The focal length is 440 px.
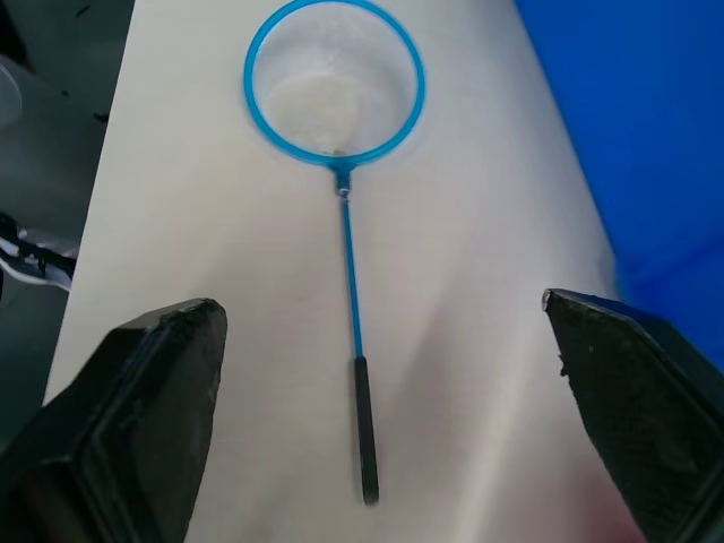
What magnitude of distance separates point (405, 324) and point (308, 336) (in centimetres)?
3.3

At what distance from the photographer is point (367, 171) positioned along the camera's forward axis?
175 mm

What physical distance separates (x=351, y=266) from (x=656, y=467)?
10.9cm

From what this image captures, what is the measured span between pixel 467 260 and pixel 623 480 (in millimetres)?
99

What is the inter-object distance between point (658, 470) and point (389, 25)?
0.622 ft

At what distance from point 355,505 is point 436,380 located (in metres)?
0.045

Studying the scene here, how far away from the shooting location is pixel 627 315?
0.247ft

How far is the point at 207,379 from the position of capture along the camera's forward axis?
8.5 cm

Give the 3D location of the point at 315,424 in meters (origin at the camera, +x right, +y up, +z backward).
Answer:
(-0.014, -0.047, -0.135)

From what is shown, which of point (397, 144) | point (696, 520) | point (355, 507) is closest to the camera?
point (696, 520)

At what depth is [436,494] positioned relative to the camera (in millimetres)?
132

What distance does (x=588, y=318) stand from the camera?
3.25 inches

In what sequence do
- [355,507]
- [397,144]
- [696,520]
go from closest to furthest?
[696,520]
[355,507]
[397,144]

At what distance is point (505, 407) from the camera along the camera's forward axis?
0.145 metres

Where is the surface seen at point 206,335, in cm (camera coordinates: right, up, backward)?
(-3.0, -1.3, -8.5)

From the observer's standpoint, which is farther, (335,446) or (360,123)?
(360,123)

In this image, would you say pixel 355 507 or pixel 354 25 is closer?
pixel 355 507

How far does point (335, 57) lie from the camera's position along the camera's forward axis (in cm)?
19.3

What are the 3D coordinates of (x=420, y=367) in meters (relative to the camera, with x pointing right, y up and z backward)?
(0.020, -0.033, -0.147)

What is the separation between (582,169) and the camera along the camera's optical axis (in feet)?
0.636

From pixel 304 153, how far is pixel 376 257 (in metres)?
0.049

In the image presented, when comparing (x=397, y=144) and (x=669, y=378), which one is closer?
(x=669, y=378)

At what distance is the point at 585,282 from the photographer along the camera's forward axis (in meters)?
0.167
